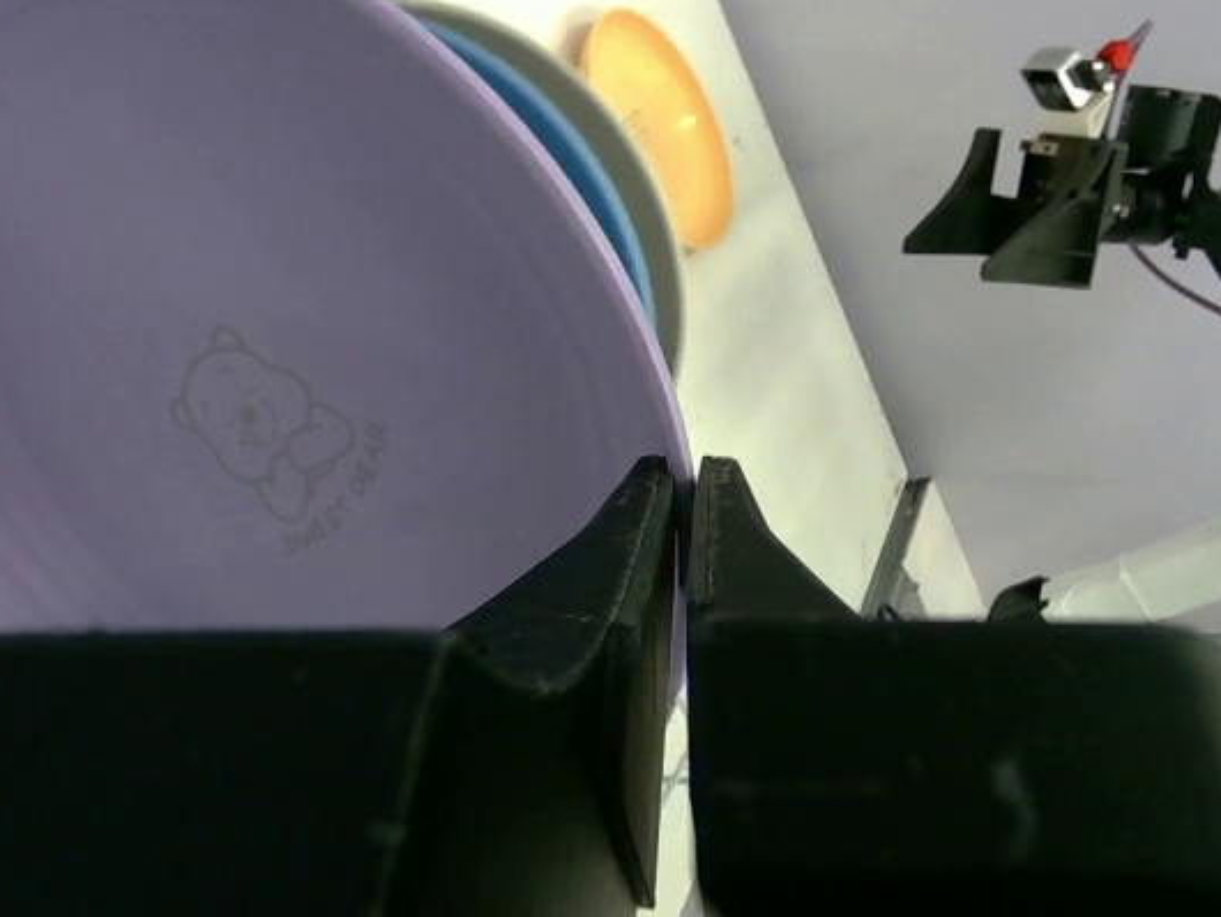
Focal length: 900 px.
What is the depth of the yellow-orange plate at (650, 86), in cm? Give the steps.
Real span ≈ 19.3 cm
Edges: (606, 15), (726, 225)
Span in the image = √((726 - 606)² + (225 - 15)²) = 242 px
Depth = focal length × real span / span in the image = 900 × 19.3 / 242 = 71.8 cm
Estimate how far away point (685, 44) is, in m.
0.842
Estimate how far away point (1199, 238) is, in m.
0.655
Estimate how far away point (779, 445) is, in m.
0.804
